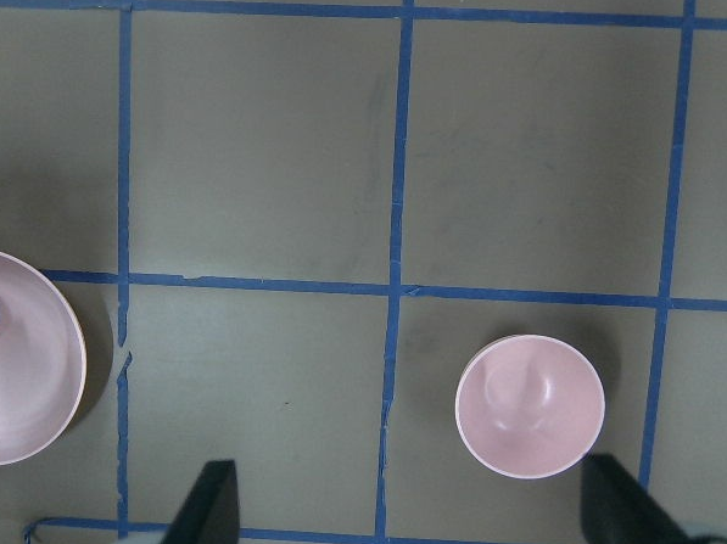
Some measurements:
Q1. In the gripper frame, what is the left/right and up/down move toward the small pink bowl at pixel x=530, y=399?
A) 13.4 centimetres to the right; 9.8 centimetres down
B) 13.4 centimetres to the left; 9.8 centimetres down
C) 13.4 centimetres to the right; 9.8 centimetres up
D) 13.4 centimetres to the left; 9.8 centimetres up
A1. A)

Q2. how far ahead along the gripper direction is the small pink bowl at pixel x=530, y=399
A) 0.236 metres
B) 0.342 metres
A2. B)

